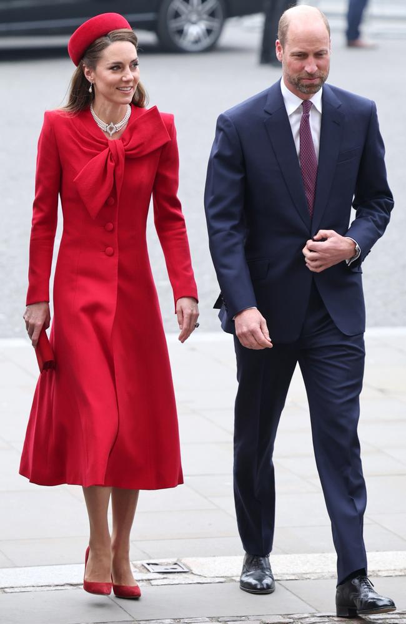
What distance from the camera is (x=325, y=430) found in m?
9.02

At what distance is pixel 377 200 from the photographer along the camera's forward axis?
9328mm

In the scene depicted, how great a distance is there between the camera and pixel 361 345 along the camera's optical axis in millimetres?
9187

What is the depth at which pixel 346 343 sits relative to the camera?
29.8 feet

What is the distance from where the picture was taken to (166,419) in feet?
30.2

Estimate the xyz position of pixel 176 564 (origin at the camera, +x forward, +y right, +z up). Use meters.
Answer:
(9.80, -0.10, -0.91)

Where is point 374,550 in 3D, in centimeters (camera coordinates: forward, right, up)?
(1025, 64, -90)

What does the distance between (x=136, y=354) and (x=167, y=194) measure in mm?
566

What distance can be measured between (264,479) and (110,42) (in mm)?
1699

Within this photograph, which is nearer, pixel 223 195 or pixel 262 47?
pixel 223 195

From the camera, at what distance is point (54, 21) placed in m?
33.2

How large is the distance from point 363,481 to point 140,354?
33.7 inches

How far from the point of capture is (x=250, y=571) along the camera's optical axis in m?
9.44

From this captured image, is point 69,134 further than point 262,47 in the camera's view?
No

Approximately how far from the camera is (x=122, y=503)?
9320 mm

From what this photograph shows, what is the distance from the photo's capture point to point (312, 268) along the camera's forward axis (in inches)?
353

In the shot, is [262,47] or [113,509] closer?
[113,509]

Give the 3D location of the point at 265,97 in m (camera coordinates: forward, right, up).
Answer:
(9.18, 0.21, 0.72)

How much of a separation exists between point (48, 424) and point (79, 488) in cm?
243

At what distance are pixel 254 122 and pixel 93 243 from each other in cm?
67

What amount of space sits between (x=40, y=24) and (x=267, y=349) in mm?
24185
